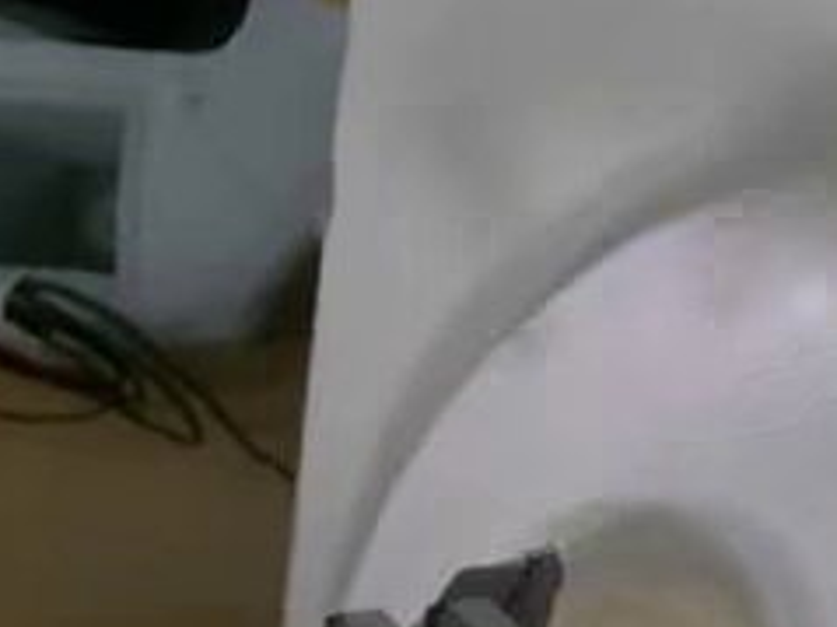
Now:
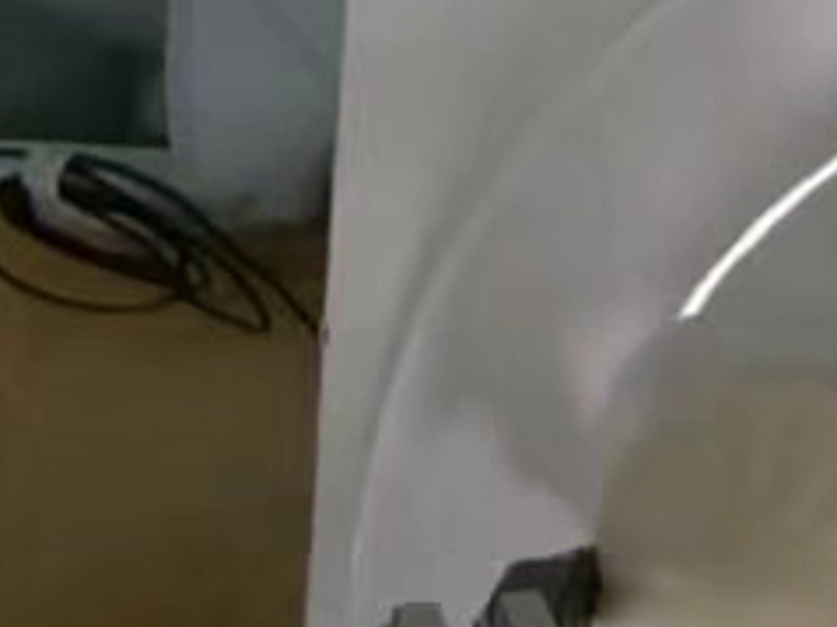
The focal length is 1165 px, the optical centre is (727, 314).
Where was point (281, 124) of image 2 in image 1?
[226, 256]
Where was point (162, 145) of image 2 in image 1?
[108, 270]
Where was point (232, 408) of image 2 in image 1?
[160, 516]
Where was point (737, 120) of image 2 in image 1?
[638, 371]
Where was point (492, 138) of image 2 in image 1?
[439, 369]
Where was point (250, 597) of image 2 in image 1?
out of view
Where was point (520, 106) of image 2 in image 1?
[463, 344]
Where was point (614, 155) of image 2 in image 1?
[539, 398]
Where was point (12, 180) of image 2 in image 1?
out of view
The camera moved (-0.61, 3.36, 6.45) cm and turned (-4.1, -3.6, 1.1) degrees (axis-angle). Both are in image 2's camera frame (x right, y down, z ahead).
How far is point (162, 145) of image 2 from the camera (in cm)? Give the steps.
Same point in image 1: (108, 270)
Lens distortion: small
Without the rotation = (108, 270) rotated by (4.1, 3.6, -1.1) degrees = (195, 200)
Disparity in y = 200 - 145 = 55 px
Pixels from centre = 200 - 314 = -114 px
Depth = (focal length * move down - pixels from centre * move ahead) / disparity = (1165 * 3.36 - (-114) * 6.45) / 55 = (3914.4 - (-735.3)) / 55 = 4649.7 / 55 = 84.5 cm
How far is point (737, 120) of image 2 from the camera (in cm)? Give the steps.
Same point in image 1: (638, 371)
Lens distortion: small
Without the rotation = (638, 371) rotated by (4.1, 3.6, -1.1) degrees = (712, 289)
Disparity in y = 289 - 120 = 169 px
Pixels from centre = 289 - 314 = -25 px
Depth = (focal length * move down - pixels from centre * move ahead) / disparity = (1165 * 3.36 - (-25) * 6.45) / 169 = (3914.4 - (-161.25)) / 169 = 4075.65 / 169 = 24.1 cm
